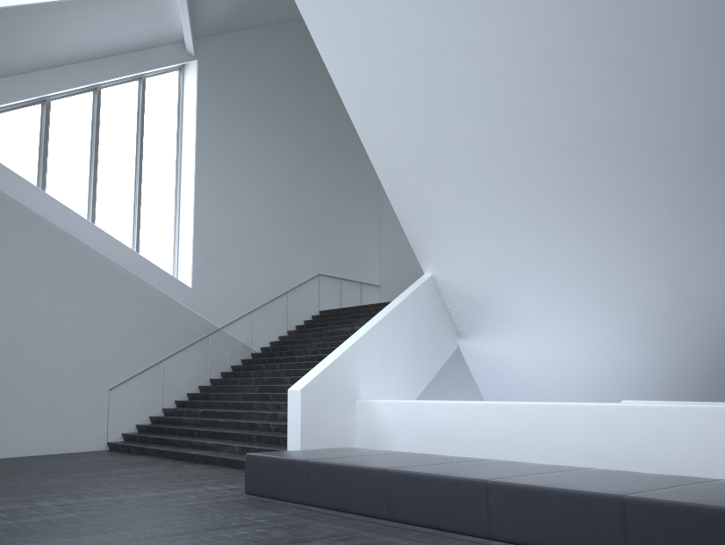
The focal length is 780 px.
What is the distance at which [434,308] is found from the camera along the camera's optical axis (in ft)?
55.5

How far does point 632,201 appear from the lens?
11160 mm

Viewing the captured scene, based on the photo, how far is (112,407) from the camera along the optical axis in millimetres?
16634

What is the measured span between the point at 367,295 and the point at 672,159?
52.3 ft

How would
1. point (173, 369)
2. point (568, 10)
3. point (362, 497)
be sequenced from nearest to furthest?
point (362, 497) < point (568, 10) < point (173, 369)

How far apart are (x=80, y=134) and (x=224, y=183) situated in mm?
4049

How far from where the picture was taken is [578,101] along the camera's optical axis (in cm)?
1034

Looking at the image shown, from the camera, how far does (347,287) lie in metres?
24.5

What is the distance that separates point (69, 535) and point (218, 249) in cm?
1338

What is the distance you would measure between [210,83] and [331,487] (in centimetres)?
1489

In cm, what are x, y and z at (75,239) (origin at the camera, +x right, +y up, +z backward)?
(-603, 69, -1620)

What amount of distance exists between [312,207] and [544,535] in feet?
60.2

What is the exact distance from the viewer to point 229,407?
53.5 ft

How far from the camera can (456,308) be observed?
1734 centimetres

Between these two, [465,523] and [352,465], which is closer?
[465,523]

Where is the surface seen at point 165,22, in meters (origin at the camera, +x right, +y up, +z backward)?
(-4.54, 5.75, -17.82)

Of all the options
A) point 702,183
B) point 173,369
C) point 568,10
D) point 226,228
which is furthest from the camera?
point 226,228

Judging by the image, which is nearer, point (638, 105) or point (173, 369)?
point (638, 105)

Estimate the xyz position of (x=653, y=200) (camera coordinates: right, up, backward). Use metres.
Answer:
(4.03, 0.99, -10.88)

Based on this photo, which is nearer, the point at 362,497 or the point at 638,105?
the point at 362,497

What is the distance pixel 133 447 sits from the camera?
15.4m

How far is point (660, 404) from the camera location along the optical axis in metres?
9.01

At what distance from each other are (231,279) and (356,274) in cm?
587
